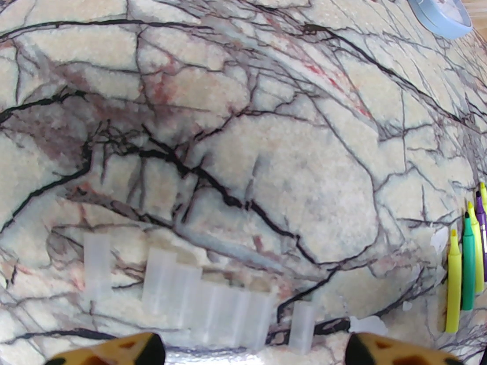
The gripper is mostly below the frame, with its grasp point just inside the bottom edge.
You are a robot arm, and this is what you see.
How far from the tips of my gripper is the purple marker located at (x=483, y=238)? Give it in m. Return JSON. Answer: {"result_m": 0.325}
